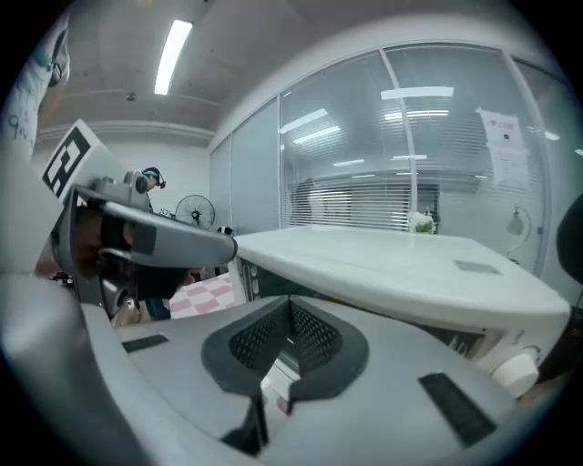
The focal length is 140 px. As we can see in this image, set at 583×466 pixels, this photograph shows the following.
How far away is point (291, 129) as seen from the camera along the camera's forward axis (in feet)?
3.625

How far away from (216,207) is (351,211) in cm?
243.1

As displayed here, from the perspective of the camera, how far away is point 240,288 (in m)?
0.243

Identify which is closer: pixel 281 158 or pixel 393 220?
pixel 393 220

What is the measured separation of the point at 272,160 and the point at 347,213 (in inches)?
36.14

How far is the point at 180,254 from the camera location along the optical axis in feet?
0.244

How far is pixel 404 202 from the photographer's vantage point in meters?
0.666

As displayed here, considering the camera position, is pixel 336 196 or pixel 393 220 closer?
pixel 393 220

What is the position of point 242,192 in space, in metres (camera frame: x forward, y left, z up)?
(1.734, 0.659, 0.504)

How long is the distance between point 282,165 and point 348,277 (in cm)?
131.9

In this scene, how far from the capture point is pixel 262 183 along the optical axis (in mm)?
1444

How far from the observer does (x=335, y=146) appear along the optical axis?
88.9cm

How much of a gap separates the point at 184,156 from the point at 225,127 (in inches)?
44.86

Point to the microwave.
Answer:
(391, 265)

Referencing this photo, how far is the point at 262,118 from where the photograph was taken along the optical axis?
1330 mm

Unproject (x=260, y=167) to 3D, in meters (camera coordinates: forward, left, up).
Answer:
(1.445, 0.362, 0.703)

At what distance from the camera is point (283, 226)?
1322 mm

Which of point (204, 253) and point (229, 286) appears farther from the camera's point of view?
point (229, 286)
